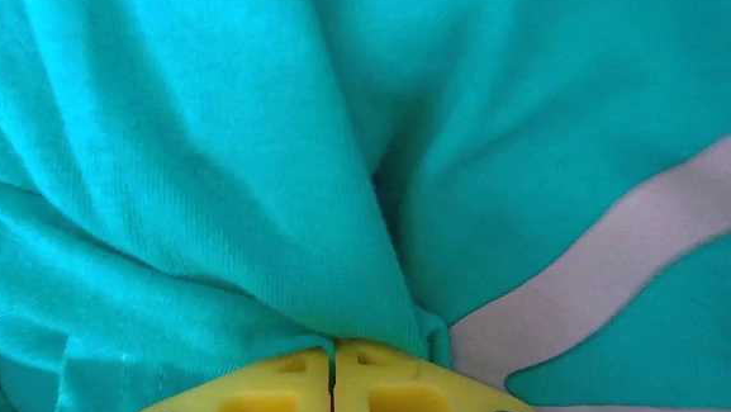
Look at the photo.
If I want the jaws centered on the t-shirt at (174,60) vertically in the wrist view, how far up or down do I go?
I'd say 5.3 centimeters up.
Left of the end effector or right of it, where's the t-shirt at (174,60)?
The t-shirt at (174,60)? left.
Robot, how far forward along the approach axis is the t-shirt at (174,60) from your fingertips?
Approx. 1.5 centimeters.
